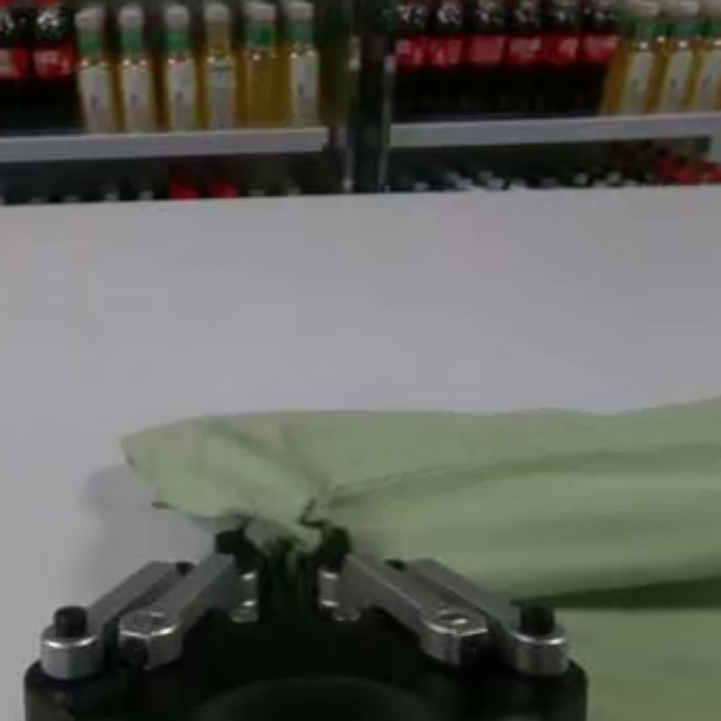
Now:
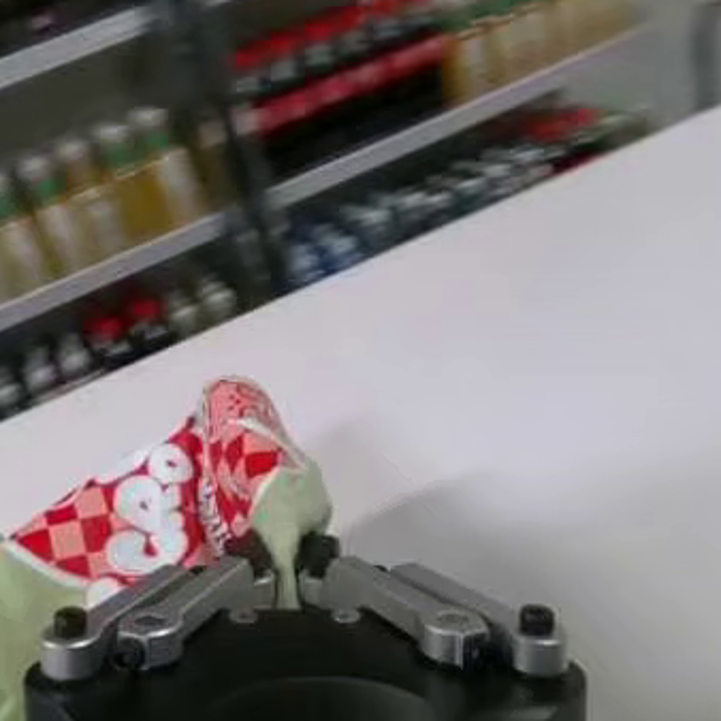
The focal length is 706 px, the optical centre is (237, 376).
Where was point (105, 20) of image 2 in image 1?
out of view
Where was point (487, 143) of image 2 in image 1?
[611, 169]
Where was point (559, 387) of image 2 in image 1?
[591, 338]
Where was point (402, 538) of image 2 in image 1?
[398, 394]
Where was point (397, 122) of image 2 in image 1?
[537, 108]
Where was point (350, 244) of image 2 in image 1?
hidden
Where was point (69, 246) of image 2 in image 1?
[182, 104]
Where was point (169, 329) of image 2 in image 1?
hidden
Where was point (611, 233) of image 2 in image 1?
[698, 246]
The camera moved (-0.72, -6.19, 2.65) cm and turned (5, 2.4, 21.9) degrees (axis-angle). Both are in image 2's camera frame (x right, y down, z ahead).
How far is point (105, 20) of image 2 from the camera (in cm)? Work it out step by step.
In image 1: out of view, so can't triangulate
Depth by eye ≈ 113.4 cm
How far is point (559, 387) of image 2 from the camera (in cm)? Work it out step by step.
In image 1: (591, 338)
Lens distortion: small
Corrected for the turn = (591, 338) rotated by (-5, -2.4, -21.9) degrees = (526, 278)
Disparity in y = 278 − 387 = -109 px
Pixels from centre = 278 − 376 = -98 px
Depth = (focal length × move down − pixels from centre × move ahead) ÷ disparity = (706 × (-6.19) − (-98) × 2.65) ÷ (-109) = (-4370.14 − (-259.7)) ÷ (-109) = -4110.44 ÷ (-109) = 37.7 cm
